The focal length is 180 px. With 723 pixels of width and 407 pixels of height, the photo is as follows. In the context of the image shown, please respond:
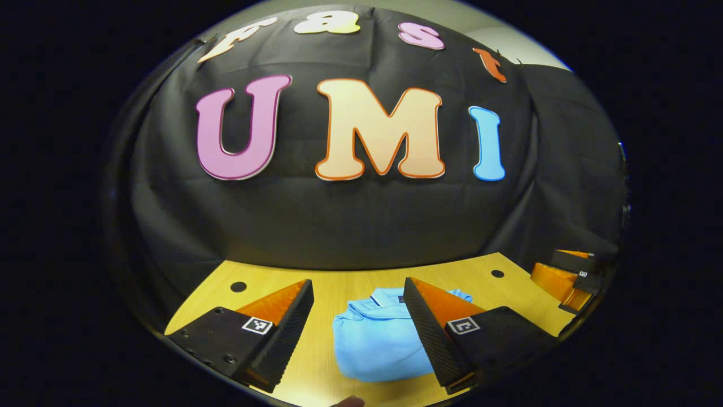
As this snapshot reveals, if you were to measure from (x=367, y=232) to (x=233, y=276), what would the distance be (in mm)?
454

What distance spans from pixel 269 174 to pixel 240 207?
140mm

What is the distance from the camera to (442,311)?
84 mm

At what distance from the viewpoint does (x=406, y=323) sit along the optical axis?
0.977 ft

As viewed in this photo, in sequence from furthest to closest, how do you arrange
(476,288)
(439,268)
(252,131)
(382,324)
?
(439,268) > (476,288) > (252,131) > (382,324)

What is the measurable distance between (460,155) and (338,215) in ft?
1.269

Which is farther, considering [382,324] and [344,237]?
[344,237]

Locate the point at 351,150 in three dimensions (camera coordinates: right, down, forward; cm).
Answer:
(-2.3, -14.5, 40.3)

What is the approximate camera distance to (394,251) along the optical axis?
514 mm

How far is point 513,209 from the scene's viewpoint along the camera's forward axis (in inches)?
20.53

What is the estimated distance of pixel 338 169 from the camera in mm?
414

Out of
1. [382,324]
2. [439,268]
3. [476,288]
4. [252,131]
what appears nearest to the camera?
[382,324]

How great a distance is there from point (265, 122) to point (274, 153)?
93 mm

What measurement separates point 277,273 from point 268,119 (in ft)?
1.610

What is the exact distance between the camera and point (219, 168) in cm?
36.6

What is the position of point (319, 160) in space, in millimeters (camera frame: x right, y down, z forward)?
(-99, -119, 403)

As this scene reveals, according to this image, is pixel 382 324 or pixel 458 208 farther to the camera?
pixel 458 208

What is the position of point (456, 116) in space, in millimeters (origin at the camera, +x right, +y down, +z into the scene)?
(268, -286, 403)

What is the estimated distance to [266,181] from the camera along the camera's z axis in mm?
401

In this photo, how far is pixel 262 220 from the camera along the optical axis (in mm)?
435

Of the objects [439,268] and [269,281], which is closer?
[269,281]

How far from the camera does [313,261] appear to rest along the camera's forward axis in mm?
499

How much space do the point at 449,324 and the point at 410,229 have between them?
43.7 cm
